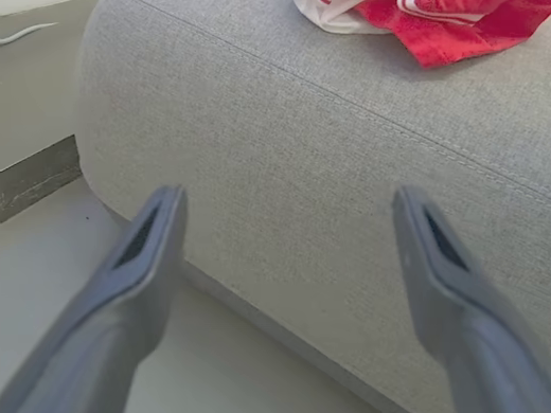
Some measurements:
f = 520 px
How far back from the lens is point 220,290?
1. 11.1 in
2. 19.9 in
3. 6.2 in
2. 19.9 in
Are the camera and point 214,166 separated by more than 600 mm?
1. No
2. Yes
1. No
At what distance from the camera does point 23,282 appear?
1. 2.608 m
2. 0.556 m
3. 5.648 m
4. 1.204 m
2. 0.556 m
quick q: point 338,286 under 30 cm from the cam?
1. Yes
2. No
2. No
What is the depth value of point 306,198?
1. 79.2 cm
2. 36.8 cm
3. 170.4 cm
2. 36.8 cm
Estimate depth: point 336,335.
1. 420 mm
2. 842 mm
1. 420 mm
